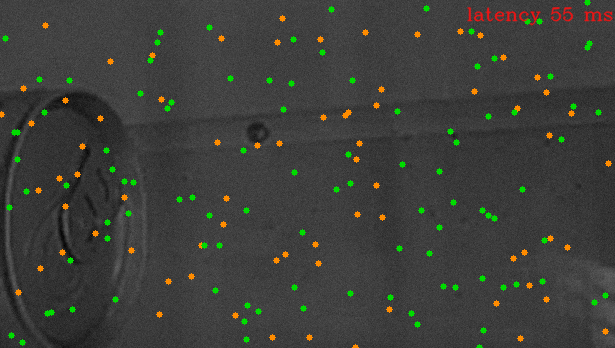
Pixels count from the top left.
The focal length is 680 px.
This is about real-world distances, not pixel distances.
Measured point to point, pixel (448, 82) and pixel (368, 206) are 5.7cm apart.
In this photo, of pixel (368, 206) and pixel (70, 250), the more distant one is pixel (368, 206).
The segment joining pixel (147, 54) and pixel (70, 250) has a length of 17.3cm.
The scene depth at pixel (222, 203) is 28.6cm.
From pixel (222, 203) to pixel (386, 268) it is 7.2cm.
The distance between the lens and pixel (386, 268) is 27.5cm.
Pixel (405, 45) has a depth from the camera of 25.8cm.
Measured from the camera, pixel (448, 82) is 25.5cm away.
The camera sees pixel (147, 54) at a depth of 27.8cm.
